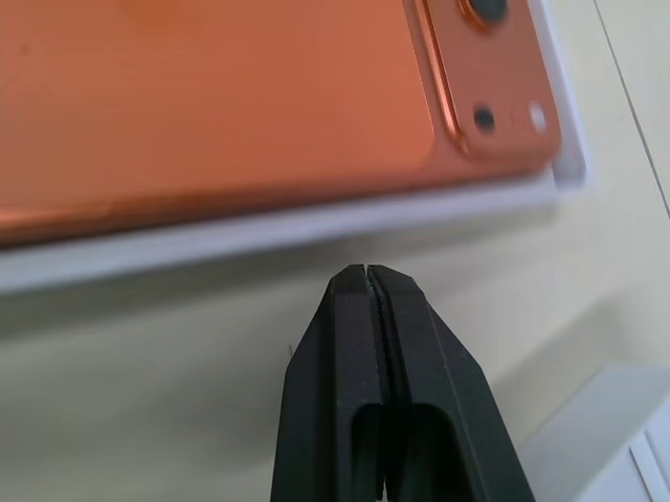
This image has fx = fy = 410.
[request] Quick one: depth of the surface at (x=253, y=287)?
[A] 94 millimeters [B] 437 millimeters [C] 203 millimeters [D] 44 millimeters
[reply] A
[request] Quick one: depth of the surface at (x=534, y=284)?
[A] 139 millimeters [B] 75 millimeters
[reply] A
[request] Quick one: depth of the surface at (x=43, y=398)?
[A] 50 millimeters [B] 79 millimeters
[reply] B
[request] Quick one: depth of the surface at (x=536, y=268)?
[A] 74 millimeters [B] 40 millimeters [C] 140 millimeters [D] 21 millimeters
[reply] C
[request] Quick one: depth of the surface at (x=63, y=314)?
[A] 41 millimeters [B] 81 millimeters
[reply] B
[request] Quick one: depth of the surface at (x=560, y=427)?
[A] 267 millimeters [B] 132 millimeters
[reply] B
